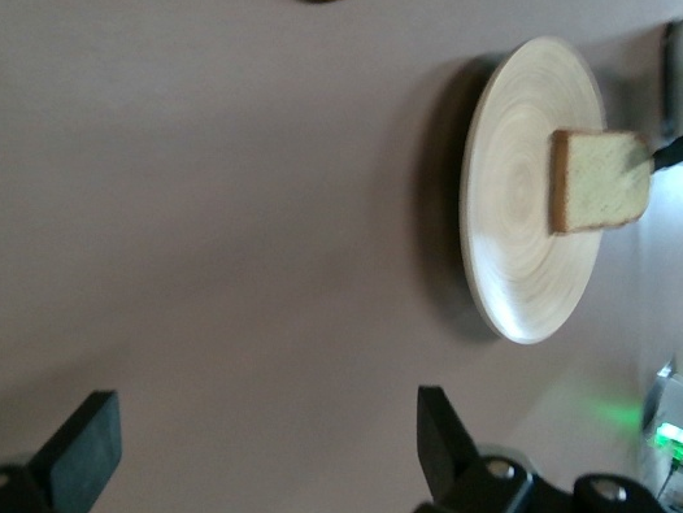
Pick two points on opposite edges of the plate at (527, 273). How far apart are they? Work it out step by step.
True size ≈ 28.8 cm
Edges: (526, 343), (536, 39)
Size in pixels = √((536 − 526)² + (343 − 39)²) = 304 px
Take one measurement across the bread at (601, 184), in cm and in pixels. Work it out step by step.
True size ≈ 10.6 cm
Edges: (600, 227), (603, 131)
Size in pixels = √((603 − 600)² + (227 − 131)²) = 96 px
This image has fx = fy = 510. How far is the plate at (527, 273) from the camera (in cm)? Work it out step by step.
Distance from the camera = focal length × true size / size in pixels = 510 × 28.8 / 304 = 48.3 cm
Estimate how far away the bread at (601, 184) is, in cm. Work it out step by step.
Distance from the camera = focal length × true size / size in pixels = 510 × 10.6 / 96 = 56.3 cm
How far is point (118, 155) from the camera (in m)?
0.268
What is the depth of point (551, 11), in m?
0.568
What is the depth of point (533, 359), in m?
0.589
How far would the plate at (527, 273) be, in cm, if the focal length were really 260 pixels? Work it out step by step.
Distance from the camera = focal length × true size / size in pixels = 260 × 28.8 / 304 = 24.6 cm
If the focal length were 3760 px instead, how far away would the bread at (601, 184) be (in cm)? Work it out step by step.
Distance from the camera = focal length × true size / size in pixels = 3760 × 10.6 / 96 = 415.2 cm
